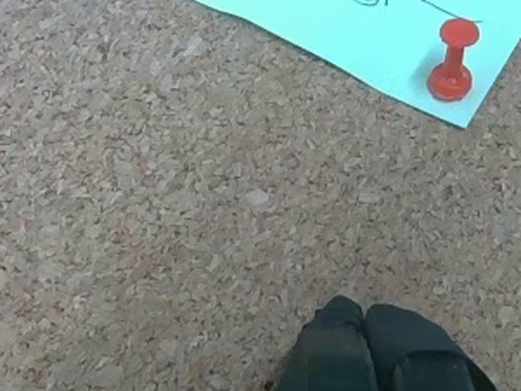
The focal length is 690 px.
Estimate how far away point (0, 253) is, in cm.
10.8
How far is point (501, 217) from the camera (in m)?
0.117
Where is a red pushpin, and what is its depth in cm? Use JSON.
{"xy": [454, 59], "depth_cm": 12.2}
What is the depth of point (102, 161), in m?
0.117
